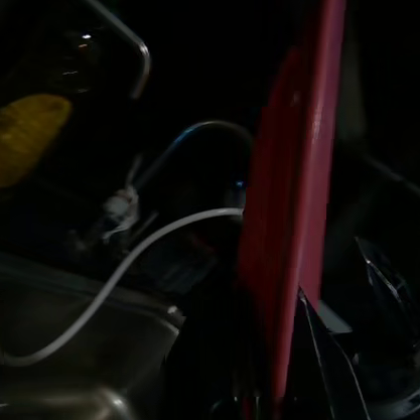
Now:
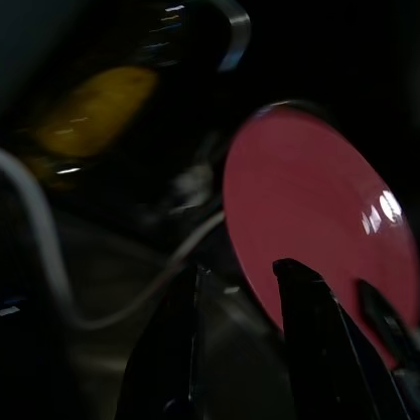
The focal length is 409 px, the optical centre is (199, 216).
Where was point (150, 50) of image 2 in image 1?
[65, 77]
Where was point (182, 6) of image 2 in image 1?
[95, 33]
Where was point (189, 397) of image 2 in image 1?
on the gripper
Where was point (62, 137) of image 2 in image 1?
out of view
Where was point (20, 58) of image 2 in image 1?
out of view
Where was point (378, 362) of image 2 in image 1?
on the gripper
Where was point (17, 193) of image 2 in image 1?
out of view
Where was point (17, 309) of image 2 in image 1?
out of view
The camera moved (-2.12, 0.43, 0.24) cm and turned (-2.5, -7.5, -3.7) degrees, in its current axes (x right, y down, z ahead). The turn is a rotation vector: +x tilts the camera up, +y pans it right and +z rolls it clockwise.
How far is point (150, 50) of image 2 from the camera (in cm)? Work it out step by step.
Match in image 1: (65, 77)
Lens distortion: small
Corrected for the turn = (65, 77) rotated by (2.5, 7.5, 3.7) degrees = (130, 55)
Disparity in x = 130 − 150 = -20 px
Pixels from centre = 130 − 199 = -69 px
Depth = (focal length × move right − pixels from centre × move ahead) ÷ disparity = (409 × (-2.12) − (-69) × 0.24) ÷ (-20) = (-867.08 − (-16.56)) ÷ (-20) = -850.52 ÷ (-20) = 42.5 cm
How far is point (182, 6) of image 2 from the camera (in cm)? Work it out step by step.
Match in image 1: (95, 33)
Lens distortion: small
Corrected for the turn = (95, 33) rotated by (2.5, 7.5, 3.7) degrees = (161, 11)
Disparity in x = 161 − 182 = -21 px
Pixels from centre = 161 − 199 = -38 px
Depth = (focal length × move right − pixels from centre × move ahead) ÷ disparity = (409 × (-2.12) − (-38) × 0.24) ÷ (-21) = (-867.08 − (-9.12)) ÷ (-21) = -857.96 ÷ (-21) = 40.9 cm
